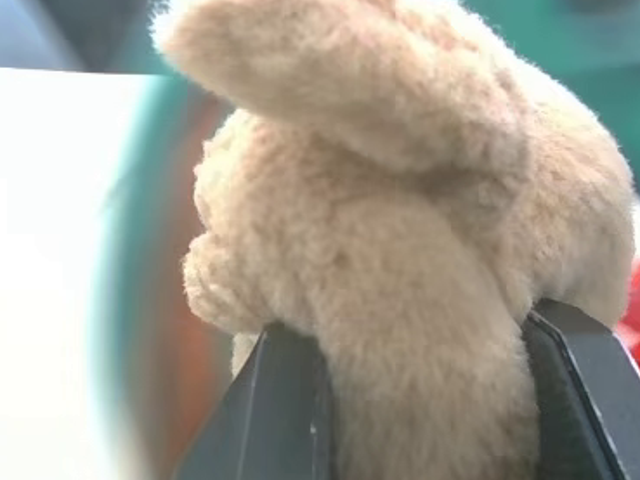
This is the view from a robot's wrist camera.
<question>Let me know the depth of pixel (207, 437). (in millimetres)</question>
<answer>67 millimetres.</answer>
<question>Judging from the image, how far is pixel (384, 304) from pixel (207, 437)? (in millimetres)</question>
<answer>23 millimetres.</answer>
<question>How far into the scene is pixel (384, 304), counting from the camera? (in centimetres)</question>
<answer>7.5 centimetres.</answer>
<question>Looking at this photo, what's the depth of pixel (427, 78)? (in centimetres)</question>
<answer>7.2 centimetres.</answer>
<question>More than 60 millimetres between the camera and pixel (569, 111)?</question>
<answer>Yes.</answer>
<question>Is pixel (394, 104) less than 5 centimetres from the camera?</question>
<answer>No.</answer>
